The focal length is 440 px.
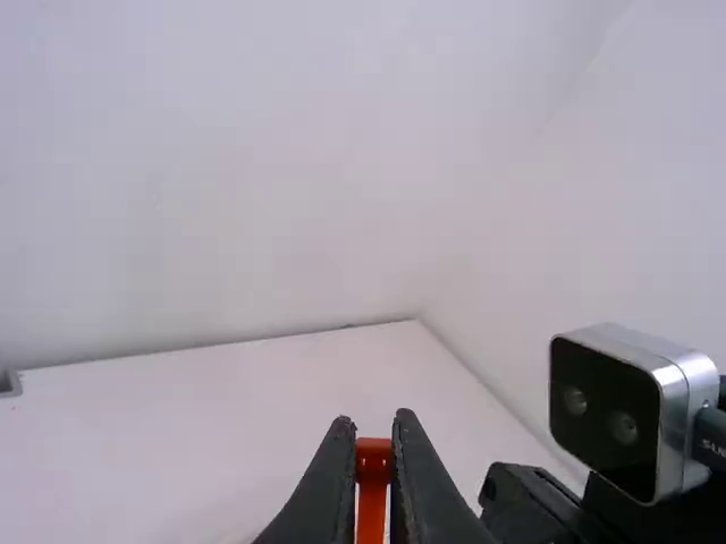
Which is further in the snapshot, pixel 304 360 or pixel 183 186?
pixel 304 360

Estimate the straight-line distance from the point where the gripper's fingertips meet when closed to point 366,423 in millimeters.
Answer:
598

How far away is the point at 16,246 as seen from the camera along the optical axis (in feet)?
1.284

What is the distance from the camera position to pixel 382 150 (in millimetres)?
642

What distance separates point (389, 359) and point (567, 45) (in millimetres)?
668

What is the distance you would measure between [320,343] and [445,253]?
0.363 metres

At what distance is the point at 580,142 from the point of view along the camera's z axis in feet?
2.820

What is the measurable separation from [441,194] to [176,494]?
0.625m

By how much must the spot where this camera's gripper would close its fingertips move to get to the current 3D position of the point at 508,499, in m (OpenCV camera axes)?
(0.050, 0.048, 0.067)

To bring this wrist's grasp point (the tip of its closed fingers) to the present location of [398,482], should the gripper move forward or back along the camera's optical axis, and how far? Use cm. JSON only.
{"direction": "back", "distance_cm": 2.9}

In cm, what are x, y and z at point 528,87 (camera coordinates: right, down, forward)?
(28.3, -34.4, 80.2)

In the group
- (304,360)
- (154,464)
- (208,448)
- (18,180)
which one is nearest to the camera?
(18,180)

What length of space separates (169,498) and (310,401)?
9.52 inches

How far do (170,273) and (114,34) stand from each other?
25.8cm

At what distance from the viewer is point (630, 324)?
31.64 inches

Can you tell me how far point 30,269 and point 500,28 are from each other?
67.0cm

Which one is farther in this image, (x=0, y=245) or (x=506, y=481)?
(x=0, y=245)

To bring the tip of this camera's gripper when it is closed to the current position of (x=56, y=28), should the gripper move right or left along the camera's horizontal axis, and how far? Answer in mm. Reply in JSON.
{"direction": "left", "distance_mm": 233}

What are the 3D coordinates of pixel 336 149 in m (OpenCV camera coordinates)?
(-0.048, -0.167, 0.580)

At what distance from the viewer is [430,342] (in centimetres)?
100.4

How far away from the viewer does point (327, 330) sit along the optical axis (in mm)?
821

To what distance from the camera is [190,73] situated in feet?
1.319

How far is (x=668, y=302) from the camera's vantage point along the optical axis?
76.8 centimetres

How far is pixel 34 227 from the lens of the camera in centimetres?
39.1

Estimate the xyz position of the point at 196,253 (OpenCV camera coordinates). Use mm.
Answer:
(-211, -28, 529)

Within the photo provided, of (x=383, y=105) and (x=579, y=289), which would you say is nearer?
(x=383, y=105)

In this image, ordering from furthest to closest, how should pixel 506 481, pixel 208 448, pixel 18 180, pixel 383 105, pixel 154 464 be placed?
1. pixel 383 105
2. pixel 208 448
3. pixel 154 464
4. pixel 18 180
5. pixel 506 481
